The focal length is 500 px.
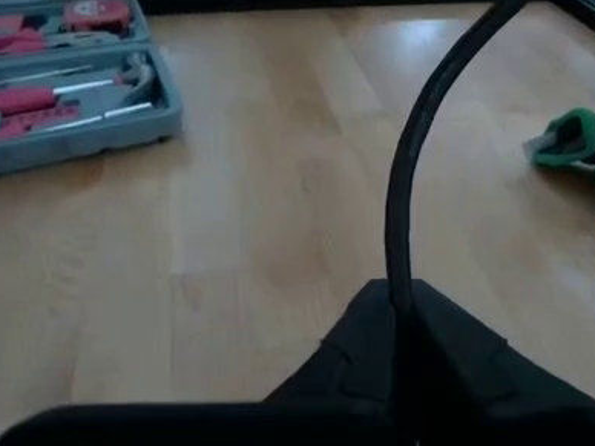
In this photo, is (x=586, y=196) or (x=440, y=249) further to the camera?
(x=586, y=196)

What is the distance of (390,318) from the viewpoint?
0.084 metres

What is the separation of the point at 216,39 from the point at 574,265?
1.297ft

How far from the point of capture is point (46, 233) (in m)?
0.309

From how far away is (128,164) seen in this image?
356 millimetres

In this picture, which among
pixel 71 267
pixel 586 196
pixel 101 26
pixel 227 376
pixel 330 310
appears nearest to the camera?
pixel 227 376

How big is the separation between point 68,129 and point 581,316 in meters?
0.340

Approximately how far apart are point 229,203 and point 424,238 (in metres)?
0.126

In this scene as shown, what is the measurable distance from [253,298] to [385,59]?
31.1 cm

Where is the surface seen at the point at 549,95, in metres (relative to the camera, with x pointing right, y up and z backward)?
(0.232, 0.117, -0.433)

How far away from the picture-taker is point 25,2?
50.7 centimetres

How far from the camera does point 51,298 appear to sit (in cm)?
27.4

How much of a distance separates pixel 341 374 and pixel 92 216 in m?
0.287

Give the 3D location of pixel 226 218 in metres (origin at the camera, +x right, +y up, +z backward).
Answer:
(-0.043, 0.003, -0.317)

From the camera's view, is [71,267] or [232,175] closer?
[71,267]

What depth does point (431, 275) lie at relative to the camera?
0.281 m

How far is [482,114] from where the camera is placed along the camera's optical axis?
16.11 inches

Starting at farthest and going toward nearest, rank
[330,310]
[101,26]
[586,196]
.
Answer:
[101,26], [586,196], [330,310]

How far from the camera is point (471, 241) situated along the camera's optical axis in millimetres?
300

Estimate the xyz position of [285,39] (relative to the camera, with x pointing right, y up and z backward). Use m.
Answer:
(-0.011, 0.188, -0.509)

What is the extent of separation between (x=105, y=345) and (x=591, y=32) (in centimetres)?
59.4

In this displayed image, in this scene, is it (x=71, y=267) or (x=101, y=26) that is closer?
(x=71, y=267)

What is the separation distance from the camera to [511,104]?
1.379ft
